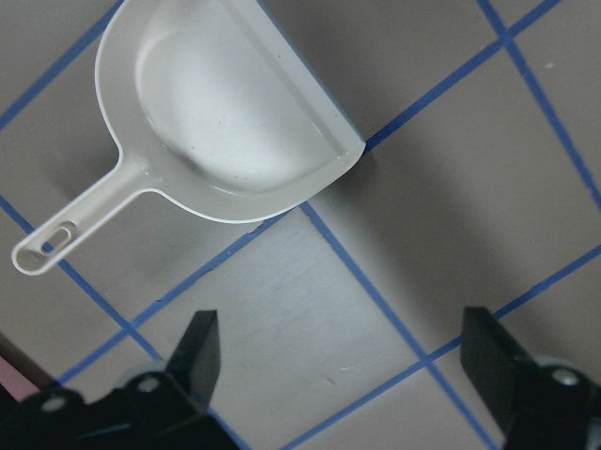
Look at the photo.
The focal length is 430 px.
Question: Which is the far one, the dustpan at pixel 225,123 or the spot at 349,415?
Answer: Of the dustpan at pixel 225,123 and the spot at 349,415, the camera is farther from the spot at 349,415.

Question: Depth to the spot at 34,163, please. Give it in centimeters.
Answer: The spot at 34,163 appears at a camera distance of 43.5 cm.

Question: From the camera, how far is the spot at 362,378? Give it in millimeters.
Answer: The estimated depth of the spot at 362,378 from the camera is 479 mm.

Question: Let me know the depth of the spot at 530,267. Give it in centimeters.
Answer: From the viewpoint of this photo, the spot at 530,267 is 45.8 cm away.

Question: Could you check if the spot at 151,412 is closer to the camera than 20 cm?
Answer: Yes.

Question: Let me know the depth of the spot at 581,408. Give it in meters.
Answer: In camera coordinates, the spot at 581,408 has a depth of 0.094 m.

